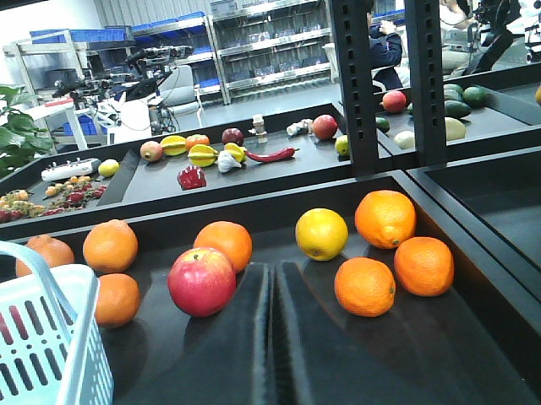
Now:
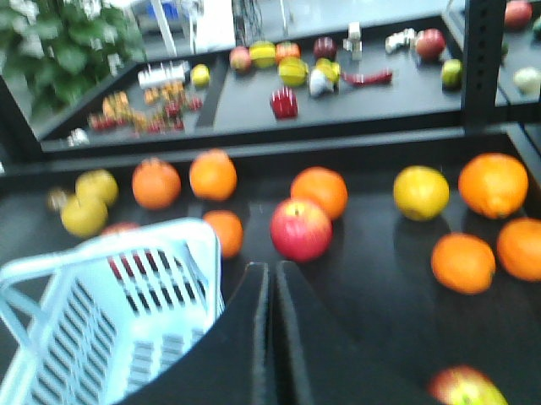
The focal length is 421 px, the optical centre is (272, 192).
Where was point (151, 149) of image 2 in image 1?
[43, 231]
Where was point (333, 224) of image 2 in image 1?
[237, 274]
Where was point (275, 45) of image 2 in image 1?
[186, 137]
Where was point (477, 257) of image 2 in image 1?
[374, 272]
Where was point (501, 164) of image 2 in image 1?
[388, 195]
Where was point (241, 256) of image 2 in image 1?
[137, 323]
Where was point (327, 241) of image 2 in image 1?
[230, 287]
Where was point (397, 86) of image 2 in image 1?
[299, 159]
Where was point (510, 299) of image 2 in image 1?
[414, 316]
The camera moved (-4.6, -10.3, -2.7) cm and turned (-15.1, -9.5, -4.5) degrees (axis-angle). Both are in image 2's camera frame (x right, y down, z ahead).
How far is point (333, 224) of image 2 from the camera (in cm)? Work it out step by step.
Same point in image 1: (237, 274)
Lens distortion: small
Without the rotation = (237, 274) rotated by (15.1, 9.5, 4.5) degrees = (305, 162)
Disparity in y = 162 - 224 = -62 px
Pixels from centre = 162 - 192 = -30 px
Depth = (focal length · move down - pixels from centre · move ahead) / disparity = (421 · (-10.3) - (-30) · (-2.7)) / (-62) = (-4336.3 - 81) / (-62) = -4417.3 / (-62) = 71.2 cm
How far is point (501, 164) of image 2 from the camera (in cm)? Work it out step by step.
Same point in image 1: (388, 195)
Lens distortion: small
Without the rotation = (388, 195) rotated by (15.1, 9.5, 4.5) degrees = (477, 91)
Disparity in y = 91 - 164 = -73 px
Pixels from centre = 91 - 192 = -101 px
Depth = (focal length · move down - pixels from centre · move ahead) / disparity = (421 · (-10.3) - (-101) · (-2.7)) / (-73) = (-4336.3 - 272.7) / (-73) = -4609 / (-73) = 63.1 cm
